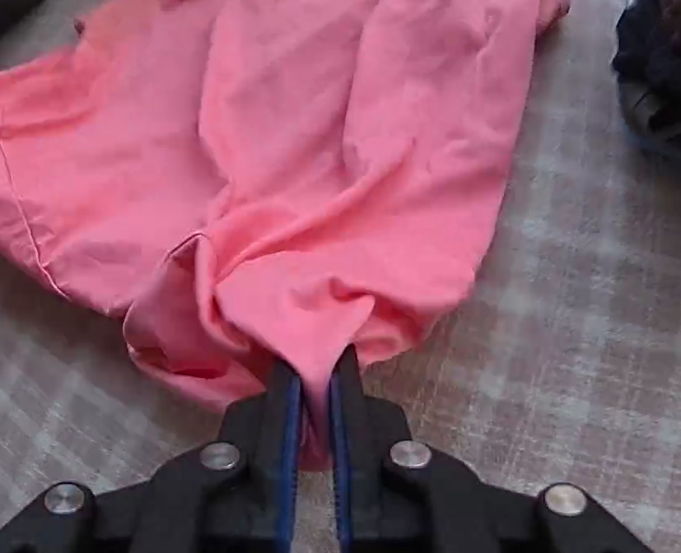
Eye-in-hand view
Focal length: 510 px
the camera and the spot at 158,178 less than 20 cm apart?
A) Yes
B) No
B
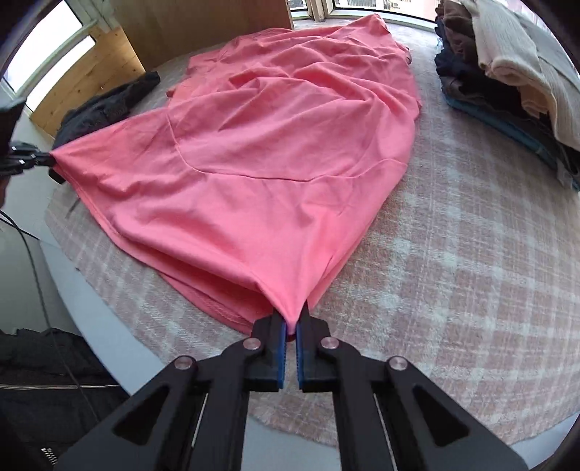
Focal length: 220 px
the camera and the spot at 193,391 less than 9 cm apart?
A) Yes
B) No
A
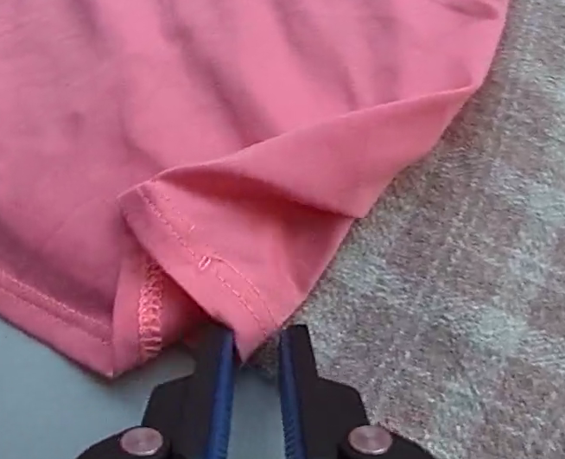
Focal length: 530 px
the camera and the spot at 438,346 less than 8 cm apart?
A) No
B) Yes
A
